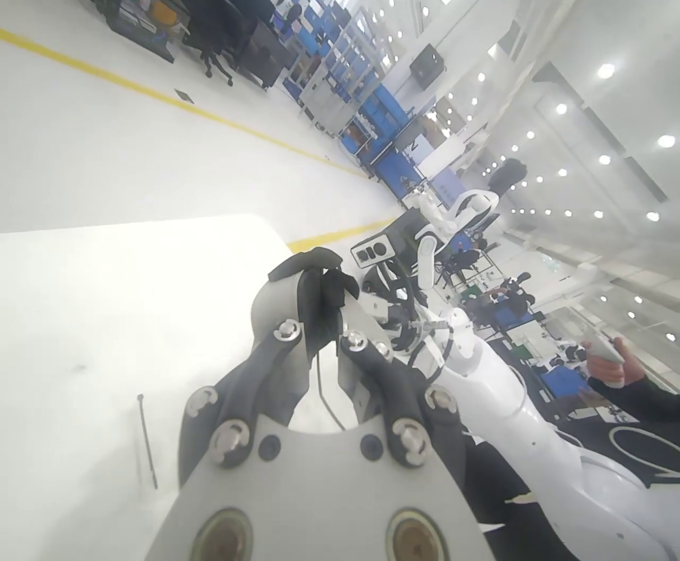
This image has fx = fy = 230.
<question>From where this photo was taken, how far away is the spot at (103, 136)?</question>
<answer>1.258 m</answer>
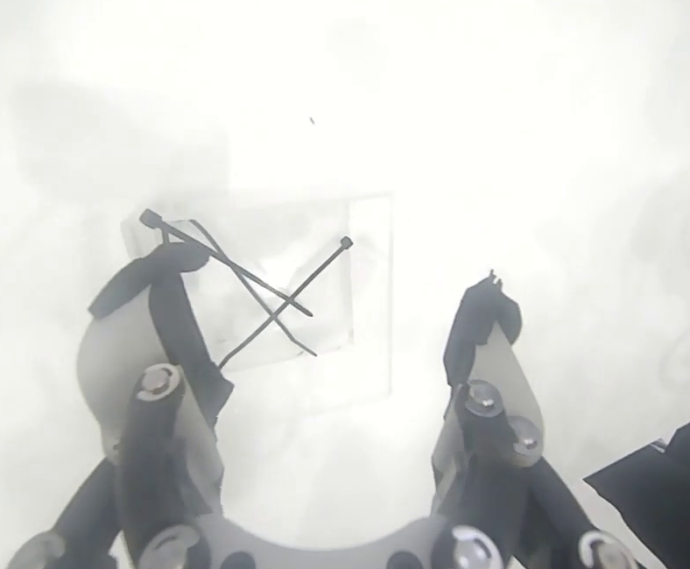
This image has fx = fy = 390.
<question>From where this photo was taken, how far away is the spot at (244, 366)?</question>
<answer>0.195 m</answer>
